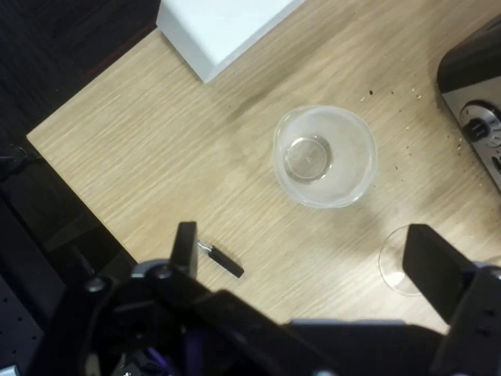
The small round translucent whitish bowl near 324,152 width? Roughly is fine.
Close to 10 cm.
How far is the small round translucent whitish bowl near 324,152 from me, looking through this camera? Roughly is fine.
Approximately 40 cm.
